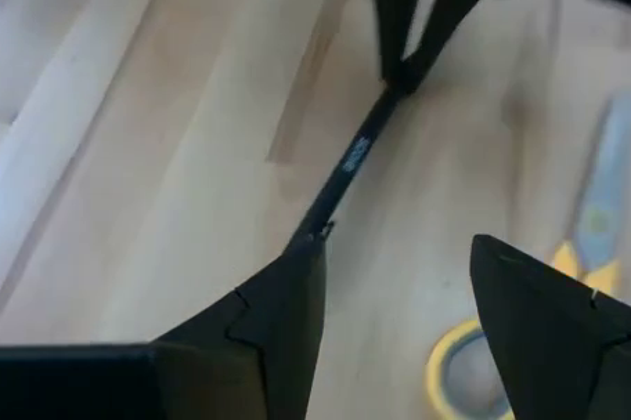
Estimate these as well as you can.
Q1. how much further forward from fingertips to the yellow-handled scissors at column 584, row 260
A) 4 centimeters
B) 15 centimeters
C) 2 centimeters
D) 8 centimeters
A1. D) 8 centimeters

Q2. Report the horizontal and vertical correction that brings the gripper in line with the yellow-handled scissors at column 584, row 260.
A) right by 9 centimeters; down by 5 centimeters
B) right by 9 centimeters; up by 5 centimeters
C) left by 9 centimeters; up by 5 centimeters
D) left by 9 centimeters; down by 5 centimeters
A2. A) right by 9 centimeters; down by 5 centimeters

